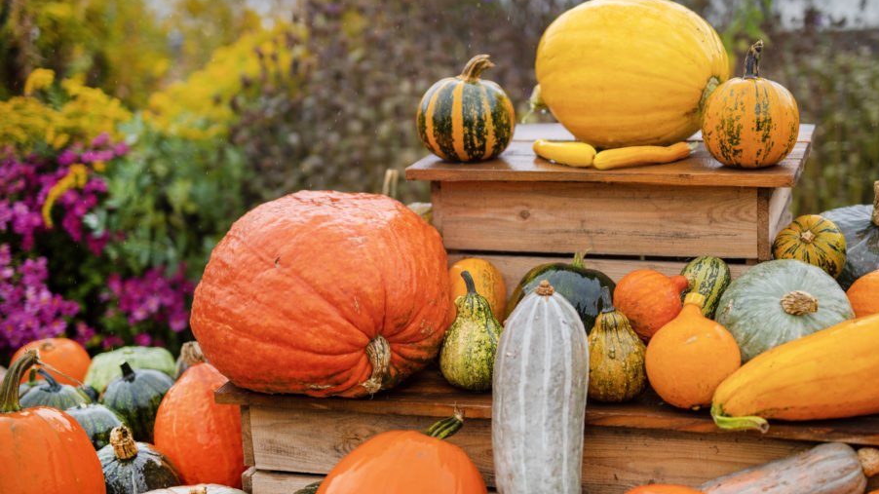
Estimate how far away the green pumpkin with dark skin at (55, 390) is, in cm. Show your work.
Edges: (19, 399), (90, 399)
Actual size ≈ 23.5 cm
Size in pixels = 90 − 19 = 71 px
Focal length ≈ 830 px
Depth = focal length × actual size / size in pixels = 830 × 23.5 / 71 = 274.7 cm
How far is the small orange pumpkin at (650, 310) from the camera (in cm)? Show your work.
Edges: (630, 325), (685, 277)
Actual size ≈ 20.5 cm
Size in pixels = √((685 − 630)² + (325 − 277)²) = 73 px
Depth = focal length × actual size / size in pixels = 830 × 20.5 / 73 = 233.1 cm
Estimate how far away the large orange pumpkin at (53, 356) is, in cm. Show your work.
Edges: (16, 351), (85, 378)
Actual size ≈ 29.3 cm
Size in pixels = √((85 − 16)² + (378 − 351)²) = 74 px
Depth = focal length × actual size / size in pixels = 830 × 29.3 / 74 = 328.6 cm
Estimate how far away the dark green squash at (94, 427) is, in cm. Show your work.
Edges: (78, 405), (109, 443)
Actual size ≈ 15.7 cm
Size in pixels = √((109 − 78)² + (443 − 405)²) = 49 px
Depth = focal length × actual size / size in pixels = 830 × 15.7 / 49 = 265.9 cm
